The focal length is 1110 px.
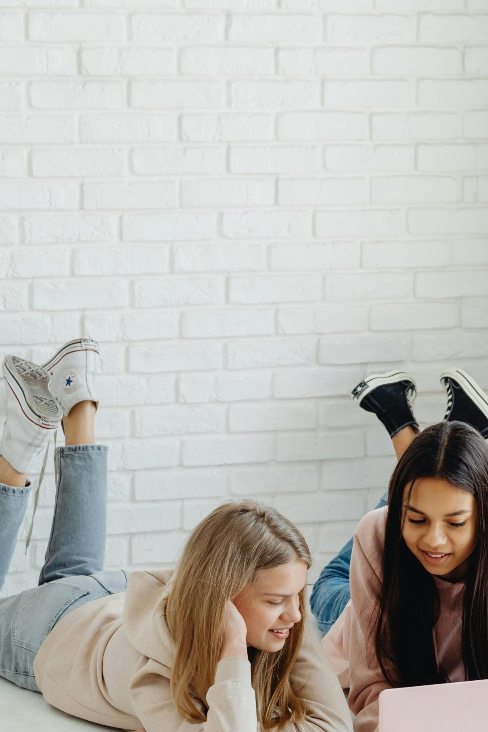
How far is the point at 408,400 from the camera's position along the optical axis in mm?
2997

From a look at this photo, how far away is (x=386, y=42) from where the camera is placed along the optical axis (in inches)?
123

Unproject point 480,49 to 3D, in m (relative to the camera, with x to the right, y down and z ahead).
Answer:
(0.67, -0.89, 3.19)

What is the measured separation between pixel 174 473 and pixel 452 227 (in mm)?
1062

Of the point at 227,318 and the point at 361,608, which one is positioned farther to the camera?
the point at 227,318

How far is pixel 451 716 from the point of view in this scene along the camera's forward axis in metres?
1.48

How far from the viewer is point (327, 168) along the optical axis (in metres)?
3.11

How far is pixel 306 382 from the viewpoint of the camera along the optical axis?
3.11m

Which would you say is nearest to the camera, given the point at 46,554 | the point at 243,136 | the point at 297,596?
the point at 297,596

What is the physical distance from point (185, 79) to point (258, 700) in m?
1.81

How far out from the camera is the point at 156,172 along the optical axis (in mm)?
3016

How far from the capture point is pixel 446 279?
3.20 m

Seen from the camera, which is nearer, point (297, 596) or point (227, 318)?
point (297, 596)

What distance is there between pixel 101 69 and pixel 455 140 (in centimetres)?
100

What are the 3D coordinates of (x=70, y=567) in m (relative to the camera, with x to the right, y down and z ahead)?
(-0.39, 0.46, 2.50)

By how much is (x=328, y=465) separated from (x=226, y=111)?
3.31 feet

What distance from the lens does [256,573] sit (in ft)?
5.66

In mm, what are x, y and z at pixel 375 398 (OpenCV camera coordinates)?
(352, 86, 2961)

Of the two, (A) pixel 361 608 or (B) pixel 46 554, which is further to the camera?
(B) pixel 46 554

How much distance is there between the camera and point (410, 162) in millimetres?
3156

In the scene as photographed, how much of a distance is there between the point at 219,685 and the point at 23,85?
73.5 inches

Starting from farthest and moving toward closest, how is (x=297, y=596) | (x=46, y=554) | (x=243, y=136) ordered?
(x=243, y=136) → (x=46, y=554) → (x=297, y=596)

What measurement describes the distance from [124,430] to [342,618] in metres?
1.06
